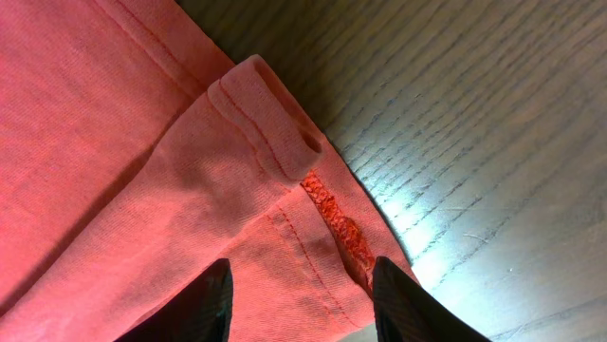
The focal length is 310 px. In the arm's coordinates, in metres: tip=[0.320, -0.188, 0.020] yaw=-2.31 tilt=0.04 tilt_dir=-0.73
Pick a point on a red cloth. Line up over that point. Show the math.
Red cloth: at (148, 189)
Spot straight below the gripper: (300, 227)
Gap right in the image ≈ -0.056 m
Gap up in the image ≈ 0.018 m
Image right, in the arm's axes = (cos(yaw), sin(yaw)) = (cos(-2.31), sin(-2.31)) = (-0.674, -0.739)
Image up, in the arm's axes = (-sin(yaw), cos(yaw)) = (0.739, -0.674)
Move = gap right × image right + gap up × image up = -0.056 × (-0.674, -0.739) + 0.018 × (0.739, -0.674) = (0.051, 0.029) m
New position = tip + move = (0.320, -0.188) + (0.051, 0.029) = (0.371, -0.159) m
Length of the move = √(0.051² + 0.029²) = 0.059 m
Lined up to begin with (within 0.02 m)? 0.059 ≥ 0.02, so no
